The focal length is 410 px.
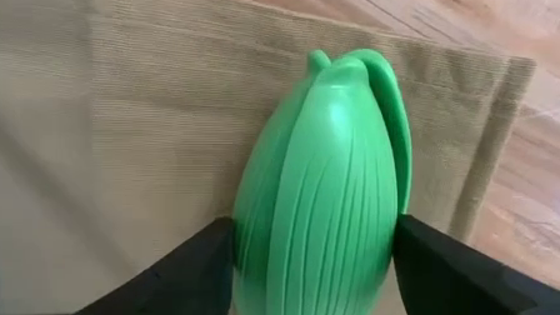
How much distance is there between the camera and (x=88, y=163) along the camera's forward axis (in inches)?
4.50

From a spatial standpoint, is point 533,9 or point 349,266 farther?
point 533,9

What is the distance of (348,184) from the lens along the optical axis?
92mm

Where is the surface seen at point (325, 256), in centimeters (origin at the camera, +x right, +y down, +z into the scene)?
(1.1, 2.3, 9.4)

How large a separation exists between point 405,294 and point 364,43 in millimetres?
70

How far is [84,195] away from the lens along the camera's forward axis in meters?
0.118

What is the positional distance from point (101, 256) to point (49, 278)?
0.023 metres

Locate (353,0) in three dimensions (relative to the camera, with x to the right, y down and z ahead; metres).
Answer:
(0.021, -0.045, 0.117)

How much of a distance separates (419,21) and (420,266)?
72 mm

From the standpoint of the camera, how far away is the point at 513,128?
5.10 inches

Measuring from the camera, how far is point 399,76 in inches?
4.81

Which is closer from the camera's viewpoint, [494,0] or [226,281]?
[226,281]

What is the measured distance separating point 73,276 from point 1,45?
0.085 m

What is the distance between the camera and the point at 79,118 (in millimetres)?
111

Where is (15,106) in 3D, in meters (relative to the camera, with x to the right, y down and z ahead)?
(-0.073, -0.014, 0.111)

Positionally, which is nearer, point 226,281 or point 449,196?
point 226,281

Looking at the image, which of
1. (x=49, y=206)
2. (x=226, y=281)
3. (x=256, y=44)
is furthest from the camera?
(x=49, y=206)

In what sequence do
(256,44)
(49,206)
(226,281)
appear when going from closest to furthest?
(226,281), (256,44), (49,206)

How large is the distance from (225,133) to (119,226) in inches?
1.68

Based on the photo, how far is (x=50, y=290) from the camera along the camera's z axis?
150mm

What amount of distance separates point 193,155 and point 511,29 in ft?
0.333

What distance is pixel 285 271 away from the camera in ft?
0.311

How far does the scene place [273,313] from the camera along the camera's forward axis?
3.92 inches
